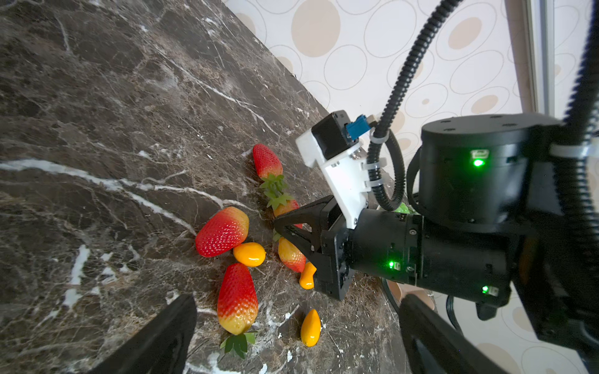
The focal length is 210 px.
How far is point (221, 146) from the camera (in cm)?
28.5
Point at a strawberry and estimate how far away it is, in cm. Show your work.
Pixel: (238, 298)
Endpoints: (216, 308), (257, 312)
Size in pixels = √((257 − 216)² + (312 − 308)²) = 41 px
Real size ≈ 3.9 cm
Depth = focal length × real size ÷ size in pixels = 210 × 3.9 ÷ 41 = 20.0 cm
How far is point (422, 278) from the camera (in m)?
0.16
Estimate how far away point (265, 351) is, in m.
0.23
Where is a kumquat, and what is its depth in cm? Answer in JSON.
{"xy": [310, 326], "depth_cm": 26.3}
